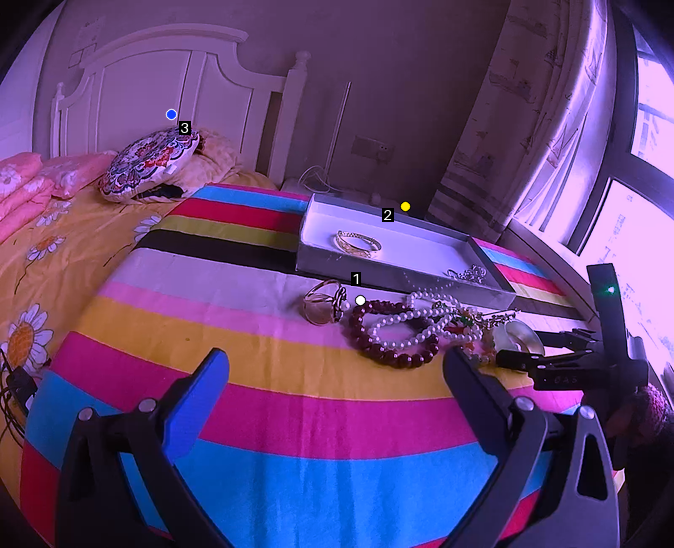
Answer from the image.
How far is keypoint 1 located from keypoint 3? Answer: roughly 1158 mm
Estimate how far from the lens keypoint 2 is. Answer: roughly 1183 mm
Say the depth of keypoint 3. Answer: roughly 786 mm
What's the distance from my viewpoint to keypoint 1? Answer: roughly 255 mm
